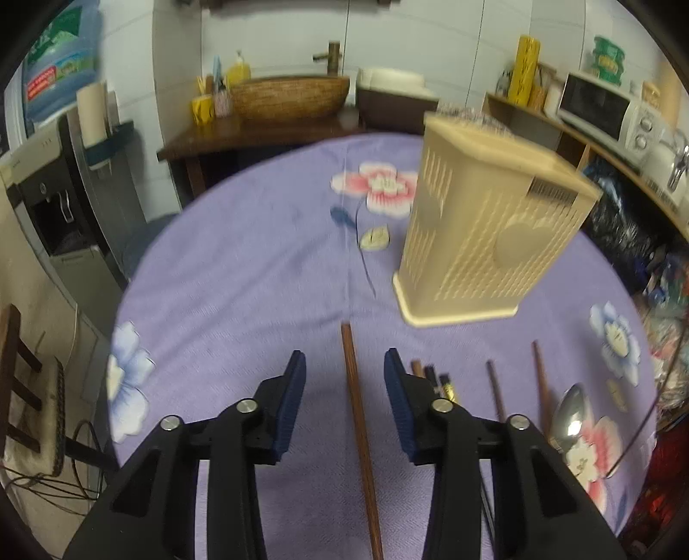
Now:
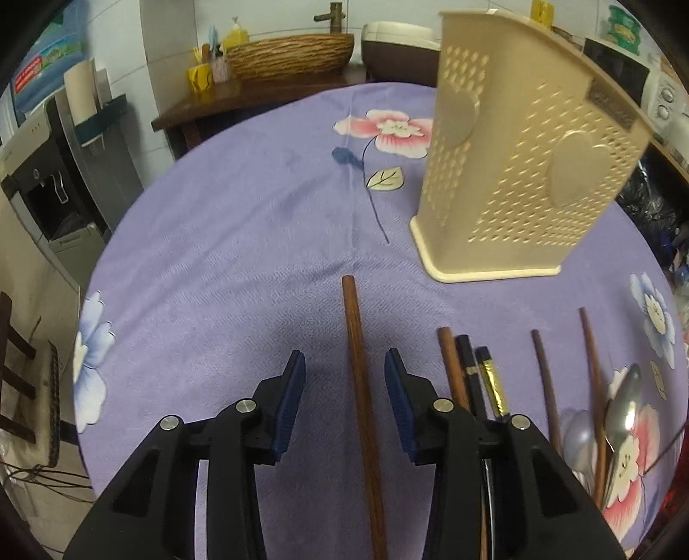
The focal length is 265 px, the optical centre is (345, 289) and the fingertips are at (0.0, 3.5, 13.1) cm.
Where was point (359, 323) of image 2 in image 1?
[354, 358]
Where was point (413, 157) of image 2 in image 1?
[398, 215]
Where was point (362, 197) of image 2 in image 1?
[355, 256]
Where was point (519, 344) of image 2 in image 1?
[477, 372]
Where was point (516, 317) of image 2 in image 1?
[475, 352]
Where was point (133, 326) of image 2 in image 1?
[172, 355]
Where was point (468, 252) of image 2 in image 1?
[437, 303]
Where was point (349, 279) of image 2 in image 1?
[347, 326]
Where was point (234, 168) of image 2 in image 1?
[244, 219]
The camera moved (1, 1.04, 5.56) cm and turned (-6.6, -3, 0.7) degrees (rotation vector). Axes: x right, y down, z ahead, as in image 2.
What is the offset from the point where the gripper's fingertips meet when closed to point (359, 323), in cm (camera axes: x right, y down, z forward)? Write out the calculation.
In image 1: (354, 358)
Lens distortion: small
Corrected for the turn = (354, 358) rotated by (6.6, 3, -0.7) degrees = (368, 326)
Parallax in x = 368 - 359 = 9 px, too small to triangulate
Estimated depth ~ 14.4 cm
Right of the camera = (x - centre x) * depth / focal length = (359 - 345) * 14.4 / 265 = 0.8 cm
Down from the camera = (y - centre y) * depth / focal length = (323 - 289) * 14.4 / 265 = 1.8 cm
From the fingertips = (right, down, depth) - fingertips = (0.8, 1.8, 14.4) - (0.0, 3.5, 13.1) = (0.8, -1.7, 1.3) cm
Would the fingertips close on that exact spot? no
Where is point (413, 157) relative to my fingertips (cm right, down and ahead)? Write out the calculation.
In image 1: (398, 215)
Lens distortion: too large to triangulate
Estimated depth ~ 25.3 cm
Right of the camera ~ 7.3 cm
Down from the camera ~ -14.1 cm
From the fingertips = (right, down, depth) - fingertips = (7.3, -14.1, 25.3) - (0.0, 3.5, 13.1) = (7.3, -17.6, 12.2) cm
Would the fingertips close on that exact spot? no
